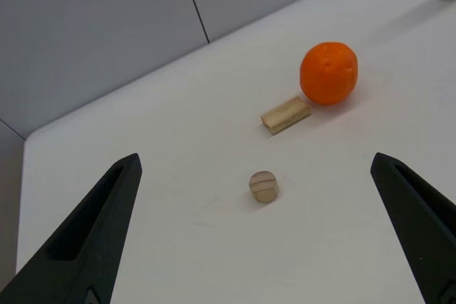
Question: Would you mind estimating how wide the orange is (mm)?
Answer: 69

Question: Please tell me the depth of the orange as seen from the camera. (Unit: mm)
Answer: 367

